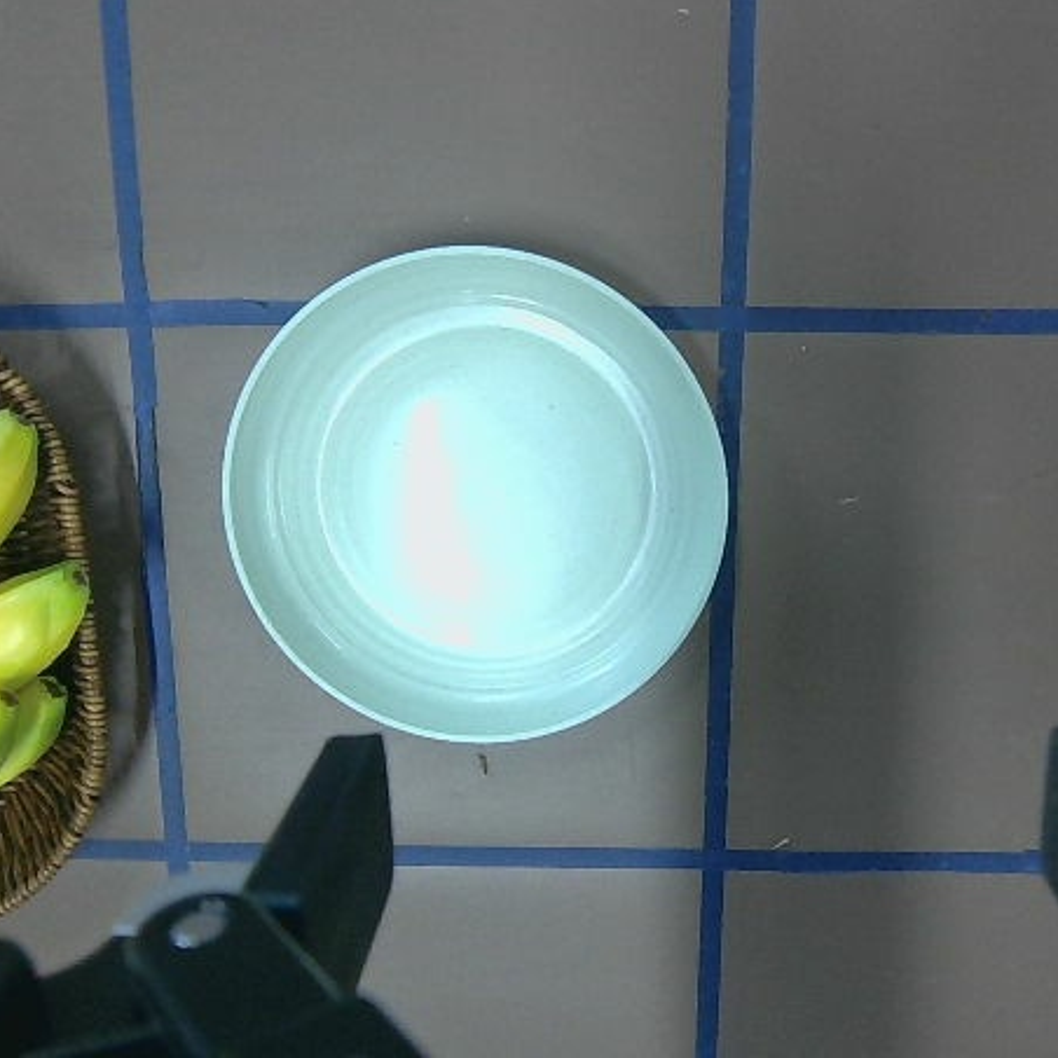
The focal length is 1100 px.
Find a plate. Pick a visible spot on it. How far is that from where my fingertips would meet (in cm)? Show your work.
Where the fingertips would meet: at (714, 758), depth ≈ 15.9 cm
Plate: at (473, 473), depth ≈ 44.3 cm
Ahead = object depth - fingertip depth = 44.3 - 15.9 = 28.4 cm
Right of the fingertips ≈ -7.7 cm
Down from the fingertips ≈ -4.6 cm
Distance = √(ahead² + right² + down²) = √(28.4² + (-7.7)² + (-4.6)²) = 29.8 cm
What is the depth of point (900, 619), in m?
0.460
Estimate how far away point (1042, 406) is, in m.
0.442
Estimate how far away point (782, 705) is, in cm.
46.8
